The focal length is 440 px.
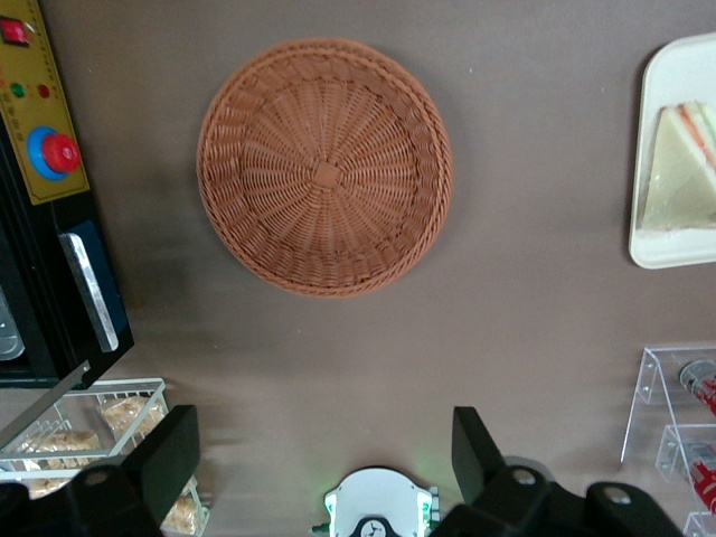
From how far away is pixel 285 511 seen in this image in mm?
804

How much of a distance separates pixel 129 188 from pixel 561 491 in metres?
0.60

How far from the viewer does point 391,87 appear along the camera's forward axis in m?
0.46

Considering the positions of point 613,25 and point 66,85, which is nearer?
point 613,25

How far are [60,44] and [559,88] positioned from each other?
0.57 m

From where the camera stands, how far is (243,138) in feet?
1.71

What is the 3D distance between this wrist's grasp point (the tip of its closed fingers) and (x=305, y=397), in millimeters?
552

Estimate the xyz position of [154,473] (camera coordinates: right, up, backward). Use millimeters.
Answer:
(-56, -55, -118)

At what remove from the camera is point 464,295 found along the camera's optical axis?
0.60m

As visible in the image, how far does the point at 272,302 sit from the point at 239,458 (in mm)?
321

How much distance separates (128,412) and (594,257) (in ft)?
2.36

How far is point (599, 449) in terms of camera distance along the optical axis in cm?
69.7

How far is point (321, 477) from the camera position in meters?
0.76

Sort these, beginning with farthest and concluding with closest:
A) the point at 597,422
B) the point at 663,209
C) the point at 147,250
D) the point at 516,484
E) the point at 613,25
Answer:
the point at 597,422, the point at 147,250, the point at 663,209, the point at 613,25, the point at 516,484

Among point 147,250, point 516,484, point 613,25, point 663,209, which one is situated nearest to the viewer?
point 516,484

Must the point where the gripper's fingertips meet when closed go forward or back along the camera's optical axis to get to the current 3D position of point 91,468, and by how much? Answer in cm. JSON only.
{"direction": "back", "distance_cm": 5.6}

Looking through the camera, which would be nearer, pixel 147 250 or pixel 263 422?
pixel 147 250

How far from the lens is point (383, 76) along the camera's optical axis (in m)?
0.44

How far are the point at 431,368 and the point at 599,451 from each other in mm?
319

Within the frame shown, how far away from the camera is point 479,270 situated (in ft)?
1.92

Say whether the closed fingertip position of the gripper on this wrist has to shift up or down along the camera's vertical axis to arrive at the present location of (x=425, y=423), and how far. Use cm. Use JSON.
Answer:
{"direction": "down", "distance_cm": 18.8}

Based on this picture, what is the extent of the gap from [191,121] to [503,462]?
53.4 centimetres

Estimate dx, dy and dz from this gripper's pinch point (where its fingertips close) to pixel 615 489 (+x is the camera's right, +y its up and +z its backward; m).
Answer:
(0.069, 0.005, 0.068)

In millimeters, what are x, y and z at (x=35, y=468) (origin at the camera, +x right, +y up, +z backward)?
(-443, -263, -588)

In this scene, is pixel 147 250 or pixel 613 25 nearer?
pixel 613 25

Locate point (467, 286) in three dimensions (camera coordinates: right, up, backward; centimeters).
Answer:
(14.5, -1.7, -59.5)

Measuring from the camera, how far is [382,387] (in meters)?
0.67
